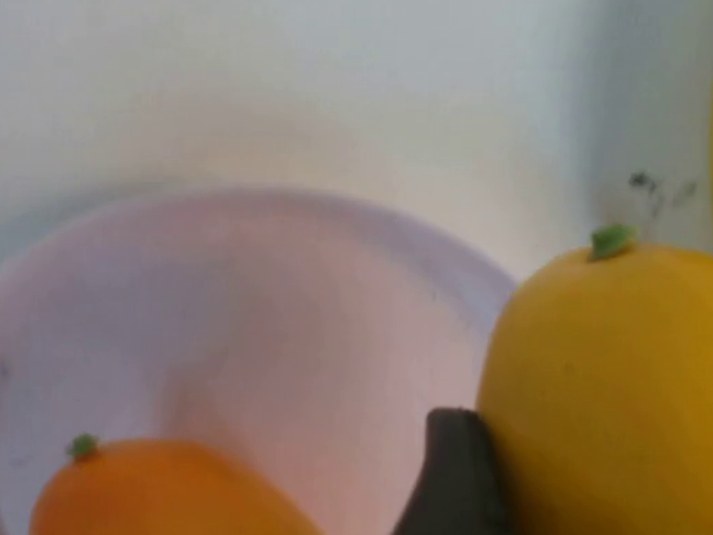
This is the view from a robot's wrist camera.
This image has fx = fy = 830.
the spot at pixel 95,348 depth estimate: 222 mm
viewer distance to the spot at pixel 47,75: 218 mm
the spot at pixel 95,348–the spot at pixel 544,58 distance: 136 mm
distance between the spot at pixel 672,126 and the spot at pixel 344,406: 109 mm
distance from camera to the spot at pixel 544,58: 205 mm
